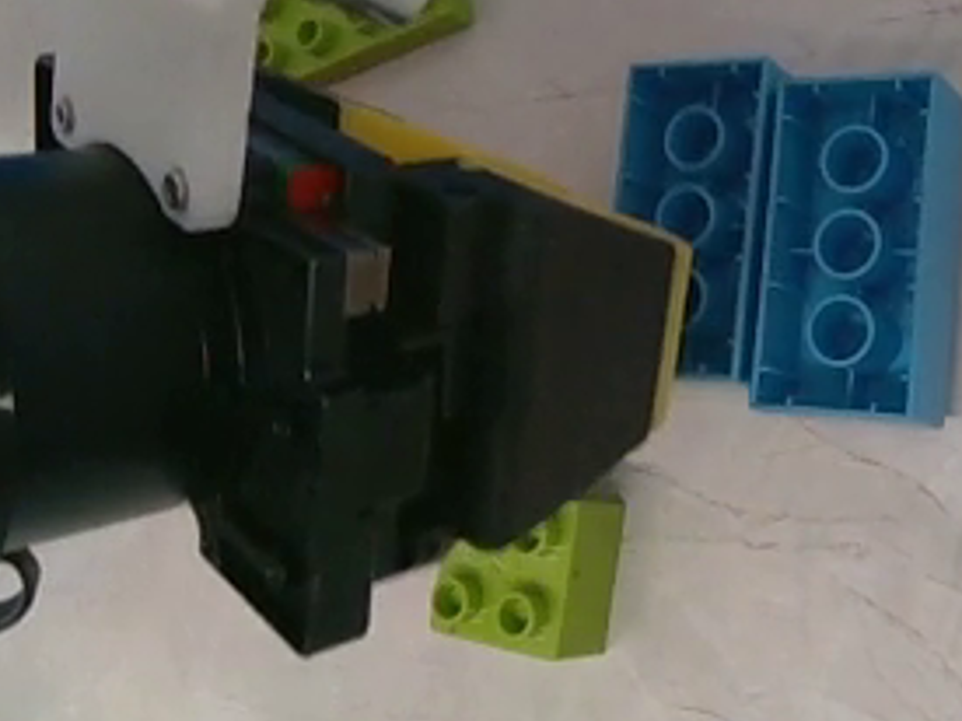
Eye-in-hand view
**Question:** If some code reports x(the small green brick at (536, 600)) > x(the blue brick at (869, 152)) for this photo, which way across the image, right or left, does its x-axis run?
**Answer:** left

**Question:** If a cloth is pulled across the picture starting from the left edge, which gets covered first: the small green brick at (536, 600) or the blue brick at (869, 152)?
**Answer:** the small green brick

